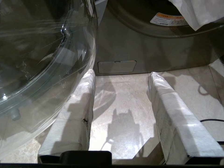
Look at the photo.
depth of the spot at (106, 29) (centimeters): 44
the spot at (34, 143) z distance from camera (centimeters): 62
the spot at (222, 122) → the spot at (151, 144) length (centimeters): 34
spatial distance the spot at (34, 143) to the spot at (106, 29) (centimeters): 55
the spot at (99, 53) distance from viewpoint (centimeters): 56
